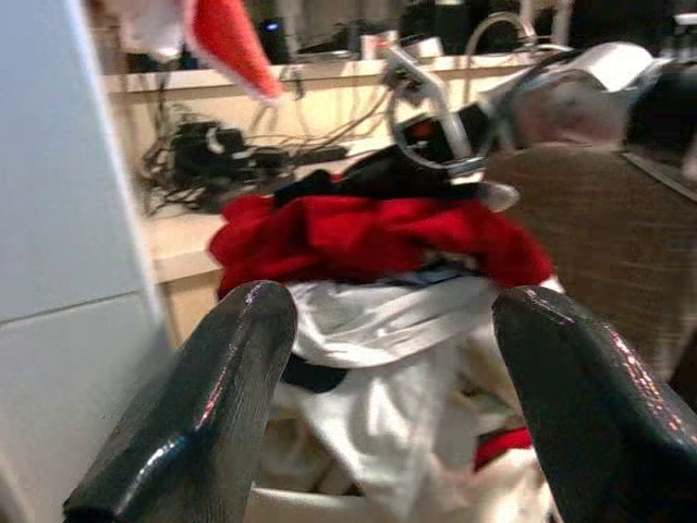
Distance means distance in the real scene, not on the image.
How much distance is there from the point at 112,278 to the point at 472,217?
0.904ft

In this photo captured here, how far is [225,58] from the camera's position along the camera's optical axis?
45.3 centimetres

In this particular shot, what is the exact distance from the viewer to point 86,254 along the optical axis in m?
0.321

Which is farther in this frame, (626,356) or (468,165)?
(468,165)

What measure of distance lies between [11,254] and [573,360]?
0.352 metres

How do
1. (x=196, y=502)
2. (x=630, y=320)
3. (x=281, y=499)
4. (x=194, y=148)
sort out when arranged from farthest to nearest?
(x=194, y=148)
(x=630, y=320)
(x=281, y=499)
(x=196, y=502)

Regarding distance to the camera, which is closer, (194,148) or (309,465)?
(309,465)

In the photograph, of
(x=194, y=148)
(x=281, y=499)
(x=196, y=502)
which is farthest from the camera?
(x=194, y=148)

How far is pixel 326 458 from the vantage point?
312 millimetres

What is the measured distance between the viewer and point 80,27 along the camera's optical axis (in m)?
0.276

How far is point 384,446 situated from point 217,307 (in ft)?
0.778

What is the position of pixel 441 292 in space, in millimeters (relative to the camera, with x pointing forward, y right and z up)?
(324, 66, -21)

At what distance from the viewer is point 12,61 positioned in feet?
0.870

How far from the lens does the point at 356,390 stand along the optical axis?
302 millimetres

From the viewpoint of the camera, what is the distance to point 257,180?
2.805 feet

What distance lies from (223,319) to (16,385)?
351 millimetres

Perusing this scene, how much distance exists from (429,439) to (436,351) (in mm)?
59

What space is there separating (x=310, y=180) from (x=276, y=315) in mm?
304

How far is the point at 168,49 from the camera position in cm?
40.4

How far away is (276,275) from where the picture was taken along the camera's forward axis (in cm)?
32.7

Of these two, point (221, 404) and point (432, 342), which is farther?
point (432, 342)

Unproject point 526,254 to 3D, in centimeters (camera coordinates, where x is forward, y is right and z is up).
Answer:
(33.4, 13.2, 0.7)

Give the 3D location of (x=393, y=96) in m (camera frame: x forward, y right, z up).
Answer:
(0.360, 0.034, 0.137)
